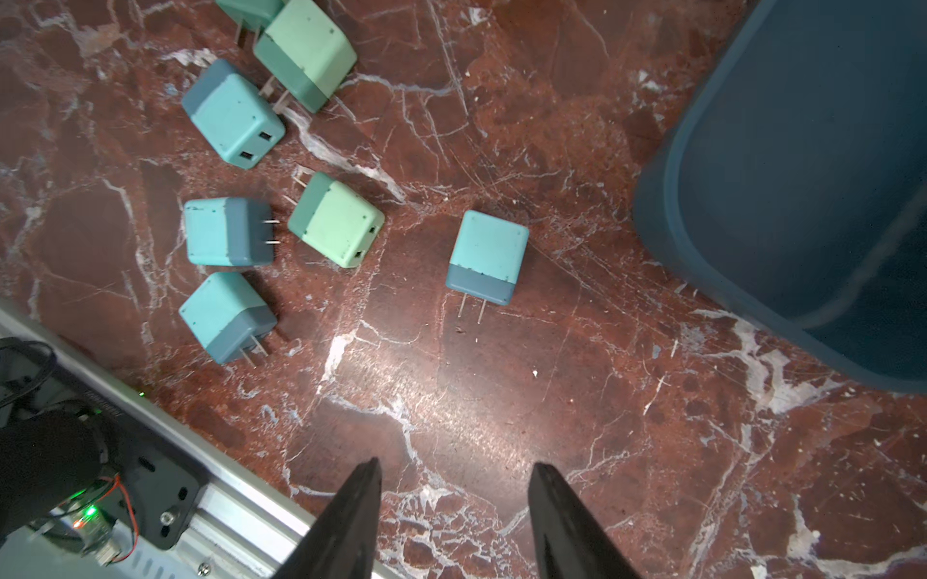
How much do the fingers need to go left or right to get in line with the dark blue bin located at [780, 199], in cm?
19.2 cm to the right
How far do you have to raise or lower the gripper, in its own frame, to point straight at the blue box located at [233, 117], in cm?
8.8 cm up
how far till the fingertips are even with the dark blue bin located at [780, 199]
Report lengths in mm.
133 mm
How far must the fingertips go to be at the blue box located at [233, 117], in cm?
23.0 cm
